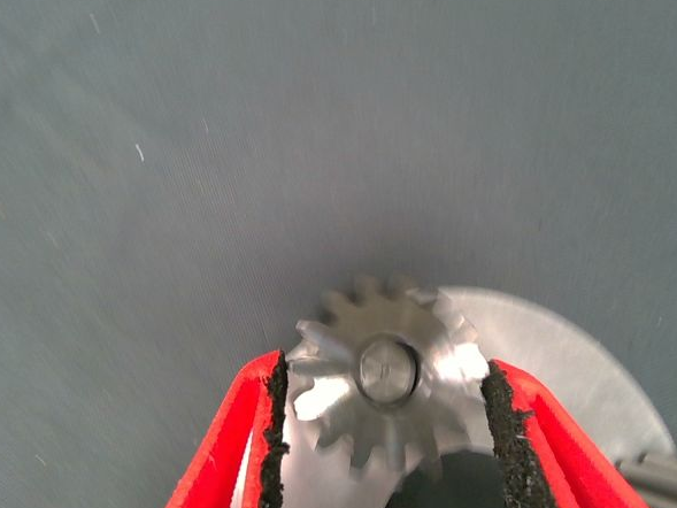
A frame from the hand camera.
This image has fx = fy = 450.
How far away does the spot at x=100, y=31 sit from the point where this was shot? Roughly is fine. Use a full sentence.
Relative to the camera, the spot at x=100, y=31 sits at a depth of 134 mm.

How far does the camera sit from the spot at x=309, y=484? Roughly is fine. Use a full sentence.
Looking through the camera, the spot at x=309, y=484 is about 111 mm away.

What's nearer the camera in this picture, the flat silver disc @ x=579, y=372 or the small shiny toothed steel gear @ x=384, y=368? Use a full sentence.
Weighing the flat silver disc @ x=579, y=372 against the small shiny toothed steel gear @ x=384, y=368 for camera distance, the nearer is the small shiny toothed steel gear.

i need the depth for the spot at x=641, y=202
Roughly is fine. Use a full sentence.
The range from the camera to the spot at x=641, y=202 is 147 mm.

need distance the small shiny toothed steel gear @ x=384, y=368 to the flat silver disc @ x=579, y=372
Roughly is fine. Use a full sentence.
The distance of the small shiny toothed steel gear @ x=384, y=368 from the flat silver disc @ x=579, y=372 is about 68 mm.

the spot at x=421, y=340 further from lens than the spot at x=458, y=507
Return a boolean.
False

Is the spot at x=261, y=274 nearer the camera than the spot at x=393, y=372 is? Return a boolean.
False

